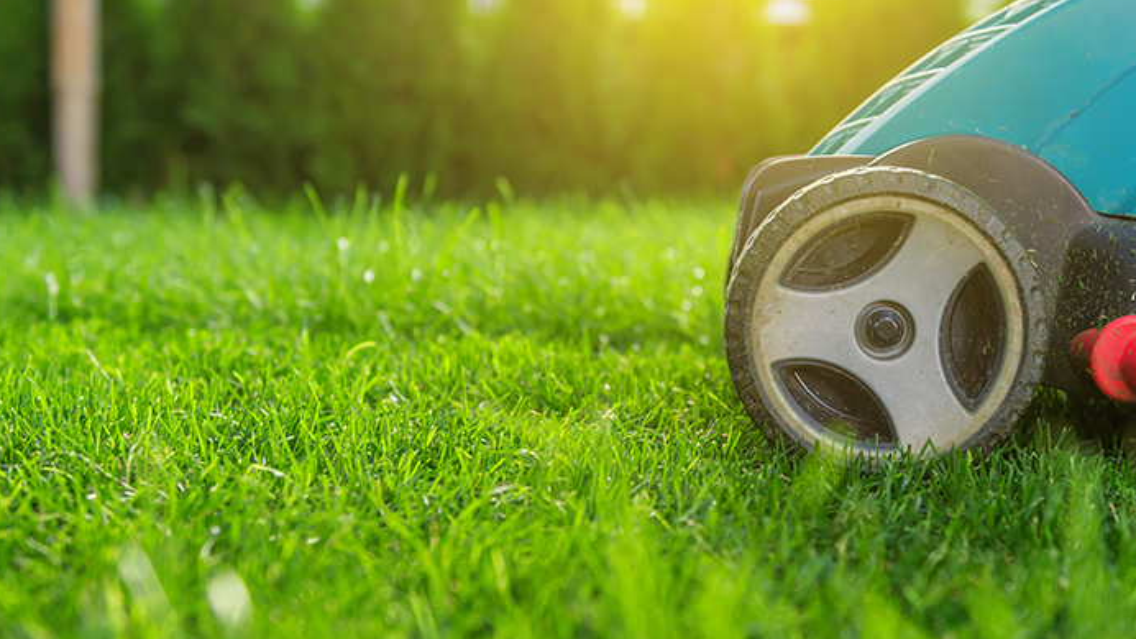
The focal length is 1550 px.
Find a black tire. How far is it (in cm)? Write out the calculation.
Position in the image: (869, 329)
Opposite edges: (724, 308), (1046, 329)
Apparent span = sqrt((1046 - 724)^2 + (329 - 308)^2) = 323 px
True span: about 16.1 cm
Depth = focal length * true span / apparent span = 1550 * 16.1 / 323 = 77.3 cm
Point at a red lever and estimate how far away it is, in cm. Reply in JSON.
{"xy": [1125, 355], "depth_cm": 76.0}
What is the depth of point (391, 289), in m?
1.096
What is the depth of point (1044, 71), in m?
0.805
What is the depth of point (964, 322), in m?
0.793
